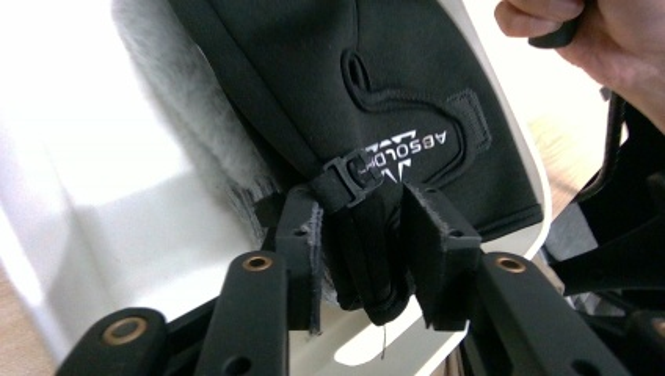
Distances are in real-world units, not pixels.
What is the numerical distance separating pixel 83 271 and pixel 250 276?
123 mm

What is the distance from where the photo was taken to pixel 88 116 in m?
0.160

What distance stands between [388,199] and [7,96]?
0.166 meters

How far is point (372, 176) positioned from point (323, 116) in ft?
0.104

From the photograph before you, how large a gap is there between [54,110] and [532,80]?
0.481m

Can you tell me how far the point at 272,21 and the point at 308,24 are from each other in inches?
0.52

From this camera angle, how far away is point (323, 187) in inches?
3.77

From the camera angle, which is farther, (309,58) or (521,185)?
(521,185)

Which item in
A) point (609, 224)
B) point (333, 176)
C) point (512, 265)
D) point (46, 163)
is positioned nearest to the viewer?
point (512, 265)

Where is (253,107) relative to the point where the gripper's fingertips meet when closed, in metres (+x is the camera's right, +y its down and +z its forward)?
(-0.038, -0.037, 0.009)

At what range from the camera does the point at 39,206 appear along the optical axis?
142 millimetres

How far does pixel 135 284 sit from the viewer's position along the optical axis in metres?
0.155

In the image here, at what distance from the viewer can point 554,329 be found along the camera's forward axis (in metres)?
0.052

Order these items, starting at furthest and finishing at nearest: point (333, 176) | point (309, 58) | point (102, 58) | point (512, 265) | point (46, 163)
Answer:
point (102, 58) → point (46, 163) → point (309, 58) → point (333, 176) → point (512, 265)

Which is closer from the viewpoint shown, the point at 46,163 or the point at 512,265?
the point at 512,265

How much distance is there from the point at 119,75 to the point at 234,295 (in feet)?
0.531

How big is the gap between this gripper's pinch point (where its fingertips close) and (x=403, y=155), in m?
0.032

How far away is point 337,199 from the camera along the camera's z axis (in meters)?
0.097

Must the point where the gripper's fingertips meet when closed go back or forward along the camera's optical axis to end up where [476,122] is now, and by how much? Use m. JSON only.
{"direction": "forward", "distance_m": 0.030}

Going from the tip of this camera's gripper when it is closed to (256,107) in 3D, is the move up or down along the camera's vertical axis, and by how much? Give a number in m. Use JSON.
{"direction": "up", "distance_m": 0.036}

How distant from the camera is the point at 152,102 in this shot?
6.97 inches

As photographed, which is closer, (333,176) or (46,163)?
(333,176)

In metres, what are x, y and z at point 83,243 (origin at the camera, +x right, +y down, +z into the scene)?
(-0.109, 0.024, 0.148)

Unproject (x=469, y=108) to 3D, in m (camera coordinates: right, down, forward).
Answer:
(0.058, -0.033, 0.143)

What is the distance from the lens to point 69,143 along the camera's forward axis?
6.05 inches

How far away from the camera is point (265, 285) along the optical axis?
63 millimetres

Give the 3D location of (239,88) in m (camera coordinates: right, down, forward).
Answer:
(-0.034, -0.036, 0.122)
